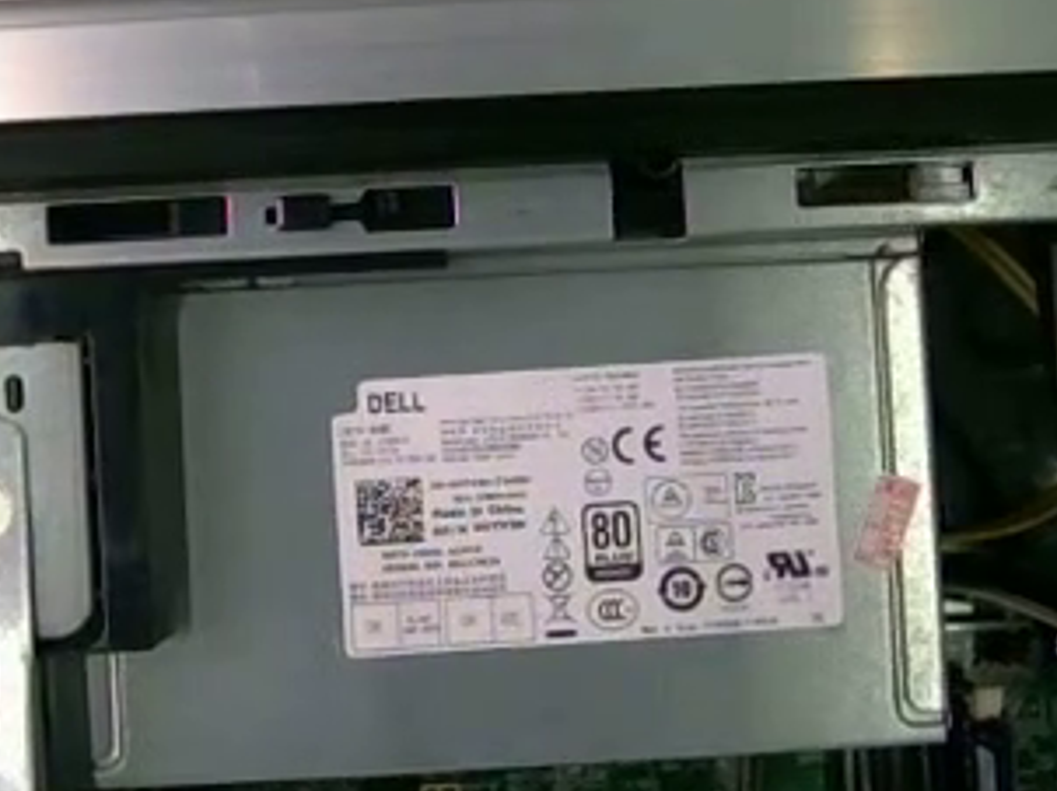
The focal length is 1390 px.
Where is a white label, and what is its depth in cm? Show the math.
Position in the image: (603, 502)
Edge pixels: (337, 521), (830, 489)
Apparent size = √((830 - 337)² + (521 - 489)²) = 494 px
Physical size ≈ 7.7 cm
Distance from the camera = focal length · physical size / apparent size = 1390 · 7.7 / 494 = 21.7 cm
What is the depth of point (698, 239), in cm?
21.0
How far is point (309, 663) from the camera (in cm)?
21.3
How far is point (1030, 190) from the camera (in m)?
0.207
